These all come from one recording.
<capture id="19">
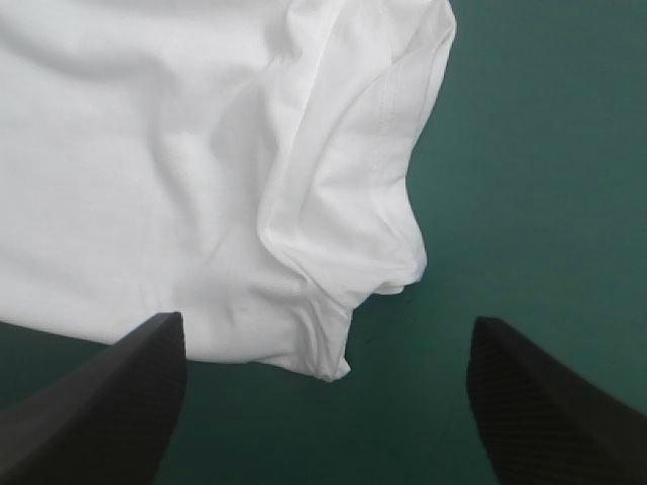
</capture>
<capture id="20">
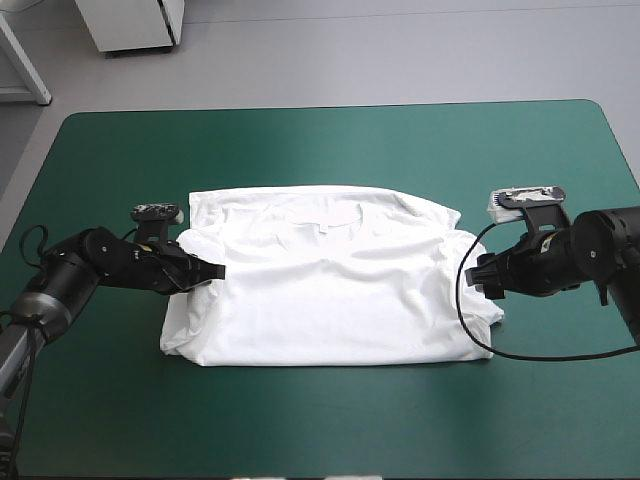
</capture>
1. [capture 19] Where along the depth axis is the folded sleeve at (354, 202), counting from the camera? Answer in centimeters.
Around 27 centimeters.
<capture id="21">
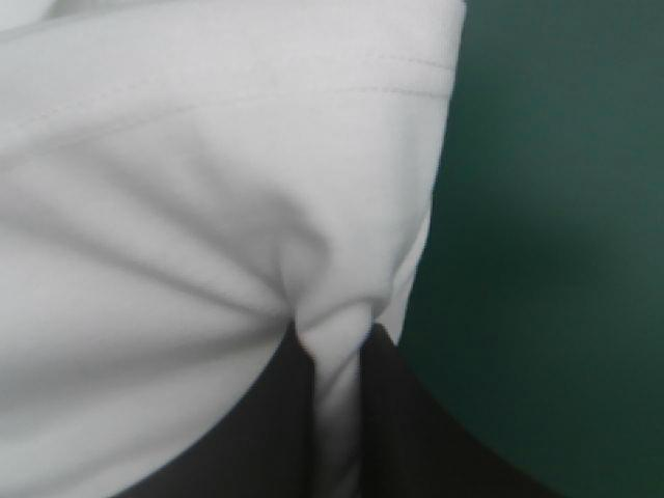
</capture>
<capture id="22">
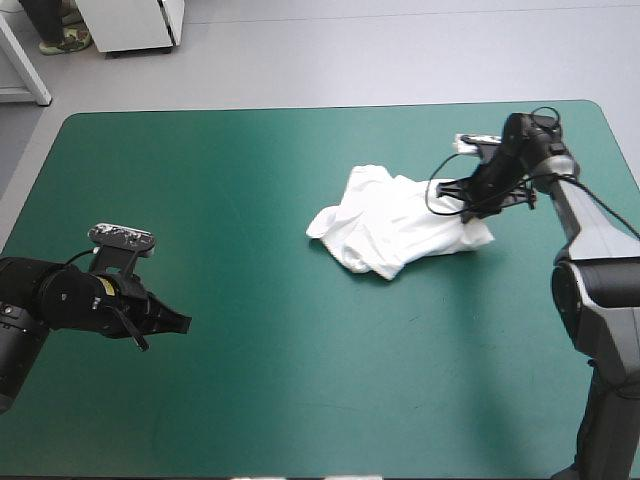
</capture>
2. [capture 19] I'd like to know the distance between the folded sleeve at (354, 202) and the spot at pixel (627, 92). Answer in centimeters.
Around 16 centimeters.
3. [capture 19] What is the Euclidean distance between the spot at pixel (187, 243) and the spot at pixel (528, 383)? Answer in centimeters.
Around 22 centimeters.
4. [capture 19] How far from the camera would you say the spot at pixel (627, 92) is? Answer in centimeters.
Around 27 centimeters.
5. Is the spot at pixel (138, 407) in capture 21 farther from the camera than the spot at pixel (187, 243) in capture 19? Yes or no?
No.
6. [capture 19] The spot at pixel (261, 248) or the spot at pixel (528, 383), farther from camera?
The spot at pixel (261, 248).
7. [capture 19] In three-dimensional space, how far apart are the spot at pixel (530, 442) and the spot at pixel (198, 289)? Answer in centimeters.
Around 22 centimeters.
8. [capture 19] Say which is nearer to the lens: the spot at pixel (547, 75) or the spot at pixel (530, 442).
The spot at pixel (530, 442).
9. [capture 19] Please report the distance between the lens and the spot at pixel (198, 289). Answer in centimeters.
Around 28 centimeters.
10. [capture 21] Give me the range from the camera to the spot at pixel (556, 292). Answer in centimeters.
Around 14 centimeters.
